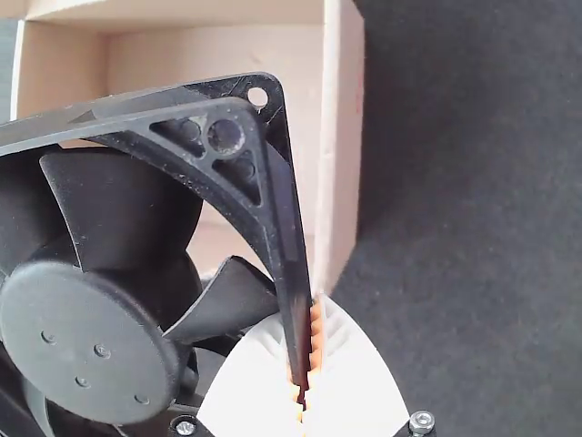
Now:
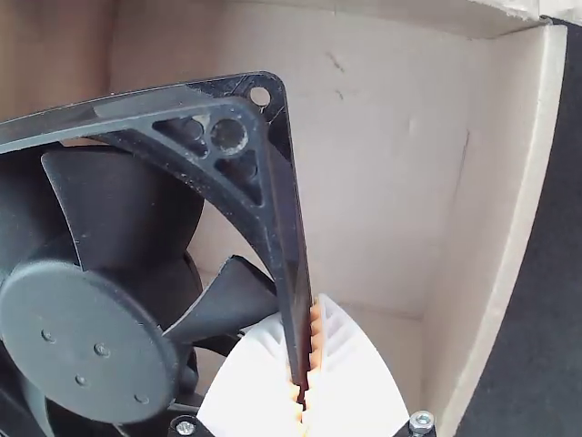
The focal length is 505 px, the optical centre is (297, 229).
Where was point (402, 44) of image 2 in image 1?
[299, 38]
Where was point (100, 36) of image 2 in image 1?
[99, 59]
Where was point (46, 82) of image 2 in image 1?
[63, 82]
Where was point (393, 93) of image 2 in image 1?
[296, 73]
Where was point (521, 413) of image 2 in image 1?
[449, 328]
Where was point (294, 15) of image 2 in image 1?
[226, 31]
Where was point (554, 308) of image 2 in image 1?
[452, 222]
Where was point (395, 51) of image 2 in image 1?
[294, 44]
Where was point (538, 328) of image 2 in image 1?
[442, 242]
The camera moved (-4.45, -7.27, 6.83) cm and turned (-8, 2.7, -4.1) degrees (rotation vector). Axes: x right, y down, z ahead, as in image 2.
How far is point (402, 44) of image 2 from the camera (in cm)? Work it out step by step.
Match in image 1: (299, 38)
Lens distortion: too large to triangulate
Depth ≈ 18.6 cm
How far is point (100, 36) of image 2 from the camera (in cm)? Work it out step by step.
Match in image 1: (99, 59)
Lens distortion: too large to triangulate
Depth ≈ 19.2 cm
